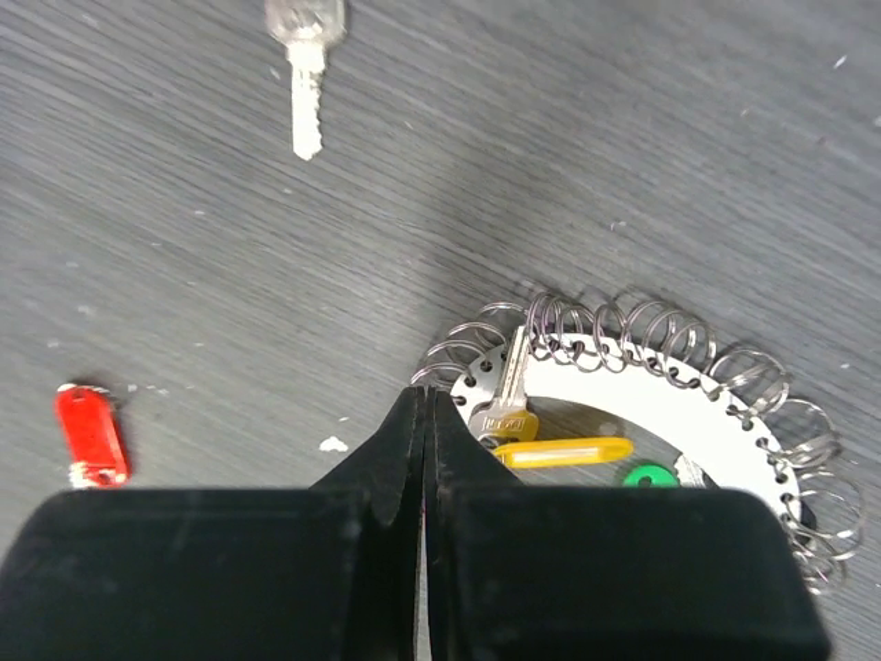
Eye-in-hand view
How far forward until the jaws are level with the silver key at (310, 26) in centimetres? No need to be exact. Return JSON.
=> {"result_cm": 9}
For the silver key at (310, 26), what's the left/right correction for the gripper in centimetres? No need to be exact. Return JSON. Count right as positive.
=> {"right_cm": -3}
Where does the coil at (650, 331) sit laterally compared with the fingertips in centimetres? No need to be exact. Return JSON. Positive means right.
=> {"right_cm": 7}
What's the along-axis gap between the gripper tips and the coil at (650, 331) in centimetres? No need to be exact. Return JSON.
=> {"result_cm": 3}
